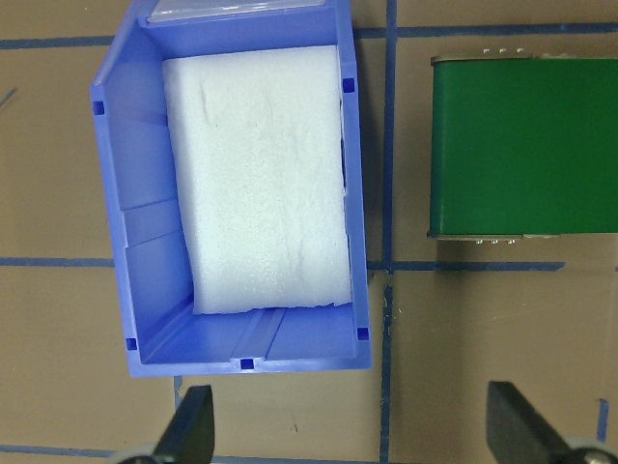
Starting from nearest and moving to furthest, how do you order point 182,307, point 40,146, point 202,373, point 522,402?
point 522,402 < point 202,373 < point 182,307 < point 40,146

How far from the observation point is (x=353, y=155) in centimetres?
33.5

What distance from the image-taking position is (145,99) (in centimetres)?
40.5

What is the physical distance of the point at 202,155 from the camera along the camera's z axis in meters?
0.445

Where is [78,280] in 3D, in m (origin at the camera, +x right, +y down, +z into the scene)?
(-0.266, 0.054, 0.511)

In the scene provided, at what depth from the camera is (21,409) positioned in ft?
1.779

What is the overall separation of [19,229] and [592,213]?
0.589 m

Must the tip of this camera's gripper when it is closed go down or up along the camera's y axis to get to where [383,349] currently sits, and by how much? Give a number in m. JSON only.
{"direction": "down", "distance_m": 0.071}

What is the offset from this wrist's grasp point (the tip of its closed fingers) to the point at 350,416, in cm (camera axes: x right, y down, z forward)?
(3.2, 15.2, 35.4)

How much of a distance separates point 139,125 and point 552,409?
1.709ft

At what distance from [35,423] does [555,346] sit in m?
0.615

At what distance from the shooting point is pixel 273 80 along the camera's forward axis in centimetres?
43.1

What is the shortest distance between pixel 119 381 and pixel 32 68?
0.362 meters

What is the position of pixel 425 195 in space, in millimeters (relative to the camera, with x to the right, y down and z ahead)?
(119, -40, 470)

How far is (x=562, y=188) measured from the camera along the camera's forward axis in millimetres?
392

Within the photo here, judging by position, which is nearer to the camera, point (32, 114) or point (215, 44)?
point (215, 44)

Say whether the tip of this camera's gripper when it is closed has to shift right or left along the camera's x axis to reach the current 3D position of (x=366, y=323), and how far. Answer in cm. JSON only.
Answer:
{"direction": "right", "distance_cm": 3.1}

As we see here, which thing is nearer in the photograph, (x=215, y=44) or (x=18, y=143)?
(x=215, y=44)

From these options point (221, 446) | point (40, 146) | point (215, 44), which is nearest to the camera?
point (215, 44)

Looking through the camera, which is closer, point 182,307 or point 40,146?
point 182,307

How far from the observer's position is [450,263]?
0.479 metres

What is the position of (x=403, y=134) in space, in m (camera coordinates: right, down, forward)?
(0.094, -0.102, 0.461)

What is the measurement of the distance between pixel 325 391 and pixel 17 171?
424 millimetres

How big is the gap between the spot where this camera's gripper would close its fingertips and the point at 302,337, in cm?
24.5

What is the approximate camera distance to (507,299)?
1.578 feet

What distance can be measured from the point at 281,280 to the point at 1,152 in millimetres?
343

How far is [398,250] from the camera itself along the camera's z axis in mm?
481
